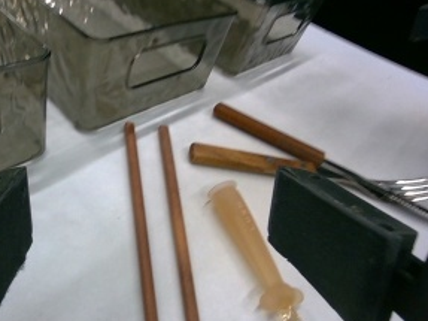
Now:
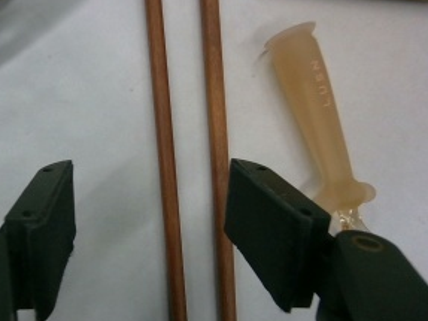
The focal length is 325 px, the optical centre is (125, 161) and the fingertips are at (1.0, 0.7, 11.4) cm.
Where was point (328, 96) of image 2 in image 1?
[252, 223]
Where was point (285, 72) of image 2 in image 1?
[223, 211]
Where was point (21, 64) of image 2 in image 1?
[43, 196]
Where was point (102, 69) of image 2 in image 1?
[99, 203]
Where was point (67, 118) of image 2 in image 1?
[72, 232]
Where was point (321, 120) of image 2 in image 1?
[251, 239]
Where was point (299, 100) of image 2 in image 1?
[234, 228]
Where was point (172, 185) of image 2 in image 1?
[150, 286]
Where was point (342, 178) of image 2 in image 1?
[275, 282]
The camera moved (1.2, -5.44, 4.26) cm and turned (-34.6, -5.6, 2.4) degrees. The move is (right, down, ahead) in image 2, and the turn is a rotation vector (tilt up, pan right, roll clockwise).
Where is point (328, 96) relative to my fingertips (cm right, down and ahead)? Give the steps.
Same point in image 1: (252, 223)
Lens distortion: small
With the camera's turn undone = (252, 223) rotated by (34.6, 5.6, -2.4) degrees = (302, 8)
Disparity in y = 8 - 96 = -88 px
Pixels from centre = 8 - 161 = -153 px
Depth = (focal length * move down - pixels from centre * move ahead) / disparity = (325 * (-5.44) - (-153) * 4.26) / (-88) = (-1768 - (-651.78)) / (-88) = -1116.22 / (-88) = 12.7 cm
Right of the camera = (x - centre x) * depth / focal length = (328 - 125) * 12.7 / 325 = 7.9 cm
Down from the camera = (y - centre y) * depth / focal length = (96 - 161) * 12.7 / 325 = -2.5 cm
Offset = (right, down, depth) - fingertips = (7.9, -2.5, 12.7) - (1.0, 0.7, 11.4) = (6.9, -3.2, 1.3) cm
Is that point where the fingertips would close? no
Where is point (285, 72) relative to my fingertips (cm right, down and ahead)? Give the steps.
Same point in image 1: (223, 211)
Lens distortion: small
With the camera's turn undone = (223, 211) rotated by (34.6, 5.6, -2.4) degrees = (270, -5)
Disparity in y = -5 - 72 = -77 px
Pixels from centre = -5 - 161 = -166 px
Depth = (focal length * move down - pixels from centre * move ahead) / disparity = (325 * (-5.44) - (-166) * 4.26) / (-77) = (-1768 - (-707.16)) / (-77) = -1060.84 / (-77) = 13.8 cm
Right of the camera = (x - centre x) * depth / focal length = (285 - 125) * 13.8 / 325 = 6.8 cm
Down from the camera = (y - centre y) * depth / focal length = (72 - 161) * 13.8 / 325 = -3.8 cm
Offset = (right, down, depth) - fingertips = (6.8, -3.8, 13.8) - (1.0, 0.7, 11.4) = (5.8, -4.5, 2.4) cm
Is that point where the fingertips would close? no
